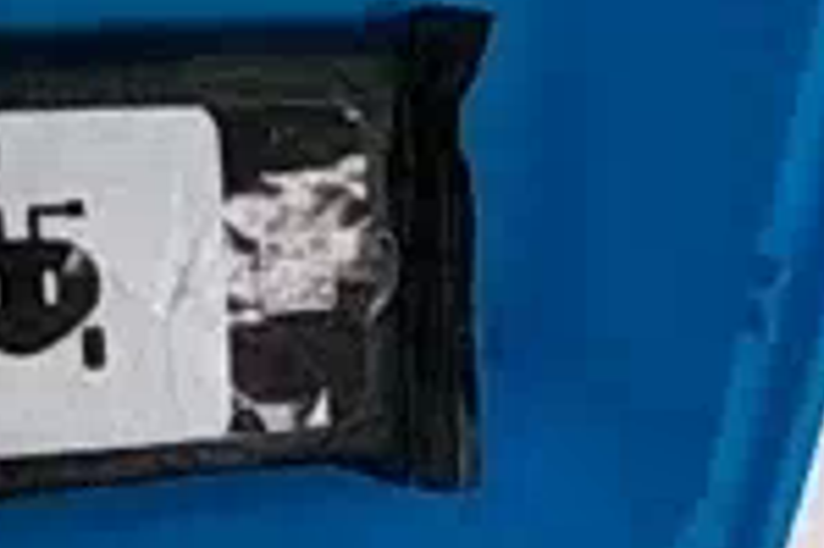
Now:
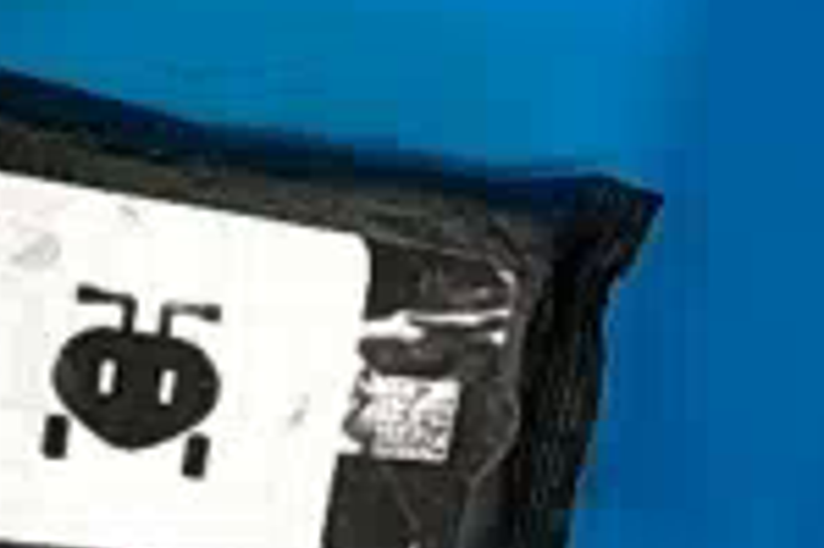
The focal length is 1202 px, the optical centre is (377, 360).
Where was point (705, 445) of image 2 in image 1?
[609, 284]
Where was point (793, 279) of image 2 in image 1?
[678, 105]
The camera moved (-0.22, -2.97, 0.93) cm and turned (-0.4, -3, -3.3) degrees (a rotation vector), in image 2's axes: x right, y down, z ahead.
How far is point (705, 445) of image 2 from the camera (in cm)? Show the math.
In image 1: (609, 284)
Lens distortion: small
Without the rotation = (609, 284) rotated by (0.4, 3, 3.3) degrees = (679, 290)
Parallax in y = 290 − 445 = -155 px
Pixels from centre = 290 − 360 = -70 px
Depth = (focal length × move down − pixels from centre × move ahead) ÷ parallax = (1202 × (-2.97) − (-70) × 0.93) ÷ (-155) = (-3569.94 − (-65.1)) ÷ (-155) = -3504.84 ÷ (-155) = 22.6 cm
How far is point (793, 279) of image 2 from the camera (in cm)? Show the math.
In image 1: (678, 105)
Lens distortion: small
Without the rotation = (678, 105) rotated by (0.4, 3, 3.3) degrees = (761, 112)
Parallax in y = 112 − 279 = -167 px
Pixels from centre = 112 − 360 = -248 px
Depth = (focal length × move down − pixels from centre × move ahead) ÷ parallax = (1202 × (-2.97) − (-248) × 0.93) ÷ (-167) = (-3569.94 − (-230.64)) ÷ (-167) = -3339.3 ÷ (-167) = 20.0 cm
